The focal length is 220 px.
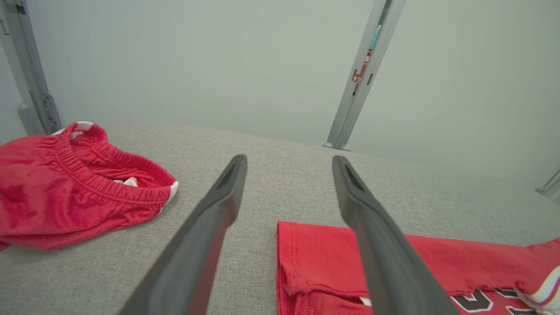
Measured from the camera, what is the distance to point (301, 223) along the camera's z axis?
0.771 feet

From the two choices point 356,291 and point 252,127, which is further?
point 252,127

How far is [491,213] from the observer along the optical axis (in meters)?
0.353

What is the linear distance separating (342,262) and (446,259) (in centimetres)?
12.7

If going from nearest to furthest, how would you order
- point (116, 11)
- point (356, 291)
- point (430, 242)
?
point (356, 291), point (430, 242), point (116, 11)

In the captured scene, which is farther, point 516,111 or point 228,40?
point 516,111

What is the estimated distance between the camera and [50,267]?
0.167m

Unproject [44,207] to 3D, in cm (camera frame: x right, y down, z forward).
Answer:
(-19.6, 4.8, 17.0)

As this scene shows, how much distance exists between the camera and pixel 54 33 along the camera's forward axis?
1.937 ft

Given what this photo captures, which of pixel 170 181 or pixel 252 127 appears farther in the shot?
pixel 252 127

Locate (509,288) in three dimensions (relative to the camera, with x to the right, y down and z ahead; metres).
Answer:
(0.255, 0.153, 0.217)

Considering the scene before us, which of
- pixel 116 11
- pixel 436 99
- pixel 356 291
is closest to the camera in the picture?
pixel 356 291

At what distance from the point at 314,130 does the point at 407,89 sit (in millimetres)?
318

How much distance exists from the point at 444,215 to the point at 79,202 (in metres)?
0.457

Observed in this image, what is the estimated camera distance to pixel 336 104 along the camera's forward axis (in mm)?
700

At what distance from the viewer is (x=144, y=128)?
38.5 cm

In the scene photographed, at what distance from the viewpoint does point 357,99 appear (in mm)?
693

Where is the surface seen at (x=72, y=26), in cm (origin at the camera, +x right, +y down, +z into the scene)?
(-59.2, -35.7, 58.2)

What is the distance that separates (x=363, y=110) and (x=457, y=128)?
1.172ft

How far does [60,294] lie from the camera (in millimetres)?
153

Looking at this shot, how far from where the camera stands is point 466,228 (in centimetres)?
30.1

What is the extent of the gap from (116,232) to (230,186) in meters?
0.195

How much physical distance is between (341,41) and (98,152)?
0.617m
